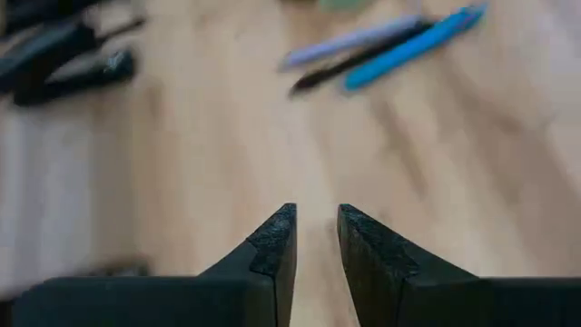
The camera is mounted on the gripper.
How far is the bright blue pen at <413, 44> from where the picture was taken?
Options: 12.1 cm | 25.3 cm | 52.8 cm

25.3 cm

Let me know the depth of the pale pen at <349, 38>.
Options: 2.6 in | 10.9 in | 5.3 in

10.9 in

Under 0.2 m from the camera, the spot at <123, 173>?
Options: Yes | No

No

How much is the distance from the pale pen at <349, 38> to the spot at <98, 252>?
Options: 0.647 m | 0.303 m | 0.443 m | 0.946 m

0.303 m

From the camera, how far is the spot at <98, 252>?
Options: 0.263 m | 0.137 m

0.263 m

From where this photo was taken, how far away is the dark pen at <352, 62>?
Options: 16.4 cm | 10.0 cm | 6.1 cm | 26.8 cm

26.8 cm

